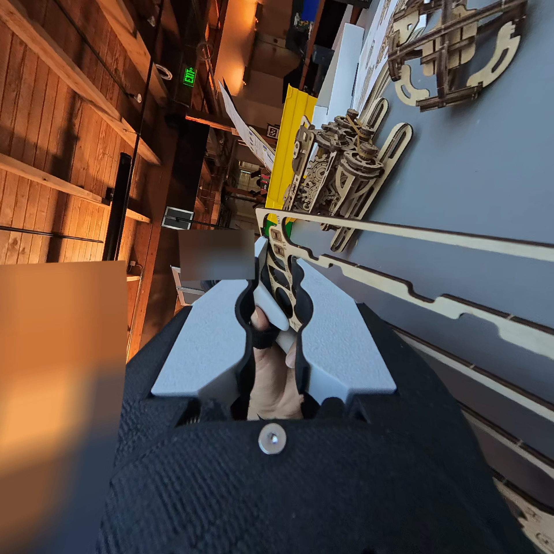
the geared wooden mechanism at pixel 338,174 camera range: 0.195 meters
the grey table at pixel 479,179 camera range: 0.117 meters
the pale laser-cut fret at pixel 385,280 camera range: 0.093 meters
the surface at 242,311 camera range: 0.099 meters
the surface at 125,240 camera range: 4.683 meters
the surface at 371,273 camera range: 0.098 meters
